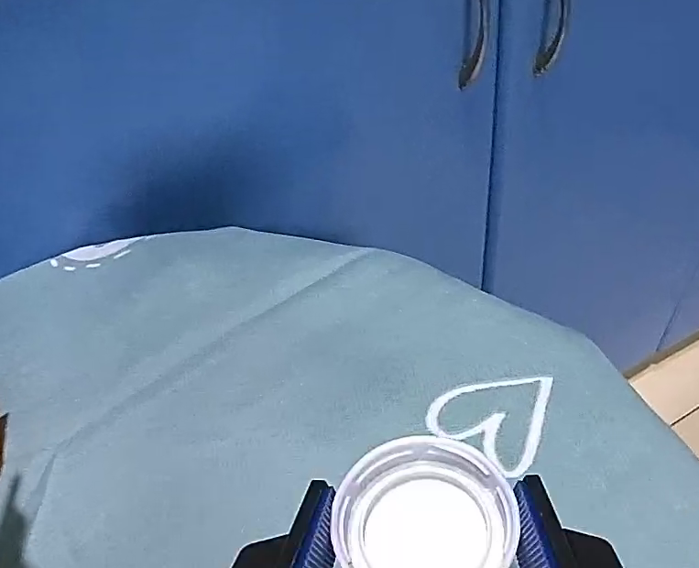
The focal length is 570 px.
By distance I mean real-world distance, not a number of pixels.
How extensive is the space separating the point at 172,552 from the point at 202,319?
0.347 feet

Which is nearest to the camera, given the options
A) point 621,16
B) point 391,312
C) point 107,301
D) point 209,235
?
point 391,312

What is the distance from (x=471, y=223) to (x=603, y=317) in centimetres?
31.5

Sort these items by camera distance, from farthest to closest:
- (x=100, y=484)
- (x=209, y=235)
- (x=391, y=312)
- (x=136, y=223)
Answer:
(x=136, y=223)
(x=209, y=235)
(x=391, y=312)
(x=100, y=484)

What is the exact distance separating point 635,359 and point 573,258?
1.209 feet

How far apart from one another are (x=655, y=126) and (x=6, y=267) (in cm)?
53.5

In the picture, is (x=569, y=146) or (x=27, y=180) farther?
(x=569, y=146)

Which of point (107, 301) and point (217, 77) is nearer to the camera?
point (107, 301)

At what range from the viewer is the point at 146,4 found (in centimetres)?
25.2

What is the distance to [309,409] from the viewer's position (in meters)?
0.204

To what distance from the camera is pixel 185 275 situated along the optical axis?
10.55 inches

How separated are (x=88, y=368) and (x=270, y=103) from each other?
18.0 centimetres

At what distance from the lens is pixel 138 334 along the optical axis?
24.3 centimetres

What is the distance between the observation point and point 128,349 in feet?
0.779

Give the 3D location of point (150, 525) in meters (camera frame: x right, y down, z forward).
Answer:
(-0.072, 0.082, 0.176)

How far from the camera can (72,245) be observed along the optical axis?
12.61 inches

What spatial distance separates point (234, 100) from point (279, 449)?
0.205 m

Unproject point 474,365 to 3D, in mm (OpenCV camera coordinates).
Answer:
(47, 31, 210)

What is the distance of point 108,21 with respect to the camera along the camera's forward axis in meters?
0.249

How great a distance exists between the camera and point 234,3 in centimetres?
27.1

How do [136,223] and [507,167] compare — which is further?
[507,167]

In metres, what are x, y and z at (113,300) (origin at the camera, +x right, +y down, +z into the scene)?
(-0.118, 0.006, 0.263)

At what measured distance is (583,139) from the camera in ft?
1.440
